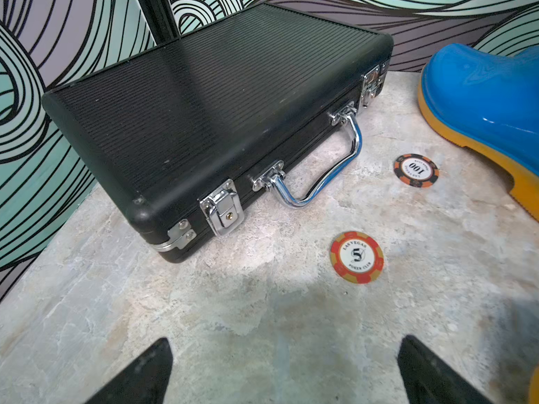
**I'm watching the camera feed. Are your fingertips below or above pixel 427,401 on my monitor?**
Above

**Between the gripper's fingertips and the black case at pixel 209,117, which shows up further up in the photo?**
The black case at pixel 209,117

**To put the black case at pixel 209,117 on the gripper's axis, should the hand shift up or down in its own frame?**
Up

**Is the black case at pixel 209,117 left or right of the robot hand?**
Left

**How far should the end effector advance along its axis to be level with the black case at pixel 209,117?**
13.3 cm

